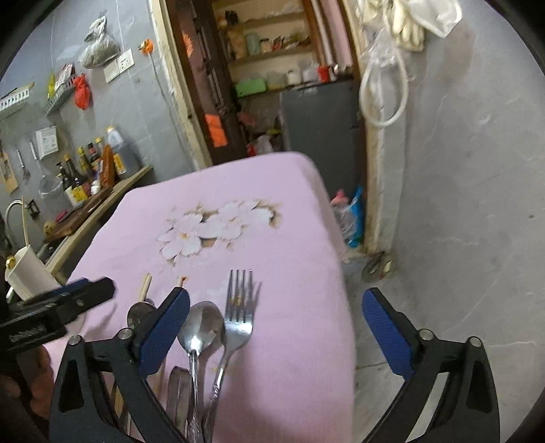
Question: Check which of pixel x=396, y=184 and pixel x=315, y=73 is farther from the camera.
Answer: Pixel x=315, y=73.

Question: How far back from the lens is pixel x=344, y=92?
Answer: Roughly 87.6 centimeters.

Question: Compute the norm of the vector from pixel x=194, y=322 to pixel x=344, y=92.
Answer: Roughly 116.0 centimeters.

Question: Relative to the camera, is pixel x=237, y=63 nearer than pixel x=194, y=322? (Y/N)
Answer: N.

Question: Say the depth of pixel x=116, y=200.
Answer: Roughly 57.4 centimeters.

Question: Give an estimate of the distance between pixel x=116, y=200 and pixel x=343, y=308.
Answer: Roughly 75.4 centimeters.

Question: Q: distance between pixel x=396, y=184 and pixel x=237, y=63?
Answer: Roughly 173.5 centimeters.

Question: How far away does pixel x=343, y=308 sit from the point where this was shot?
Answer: Roughly 16.0 centimeters.

